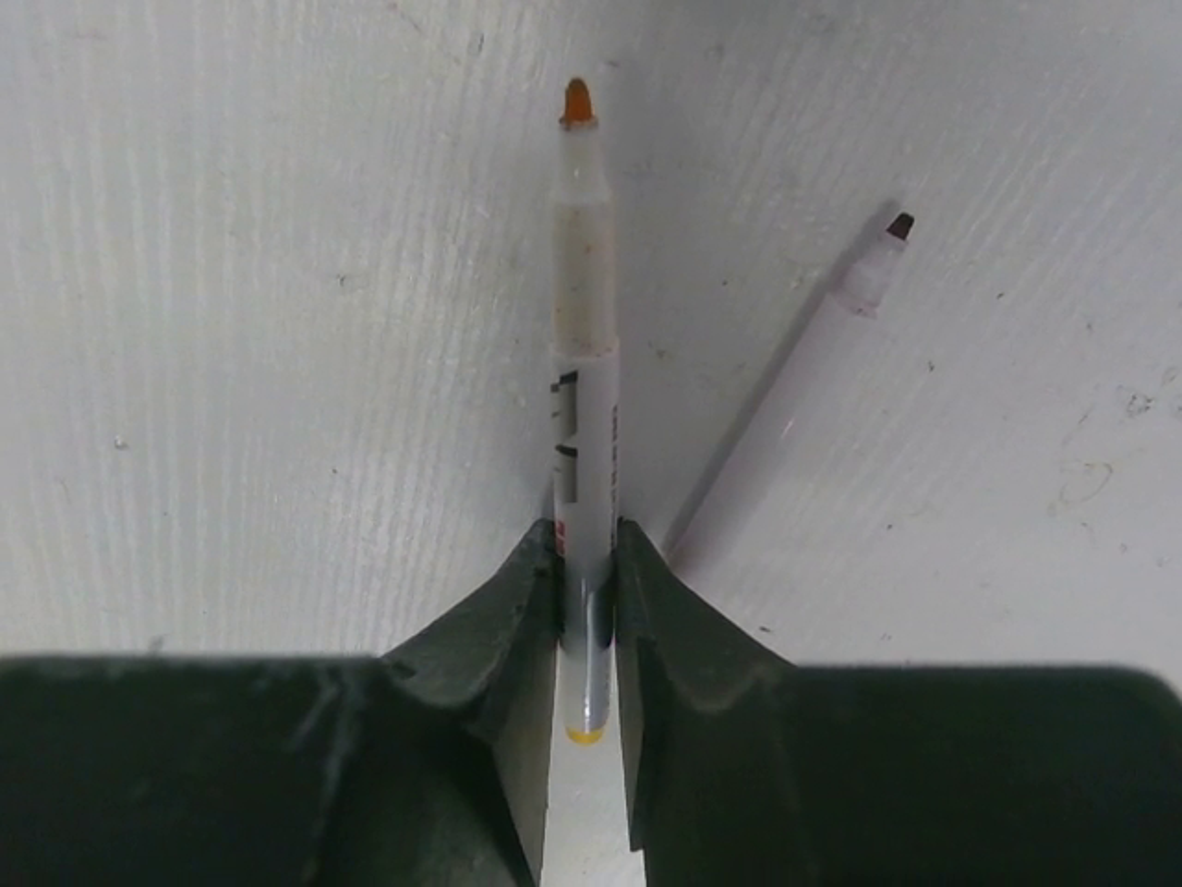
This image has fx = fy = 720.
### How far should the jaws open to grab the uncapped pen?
1.1 cm

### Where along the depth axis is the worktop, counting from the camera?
13.2 cm

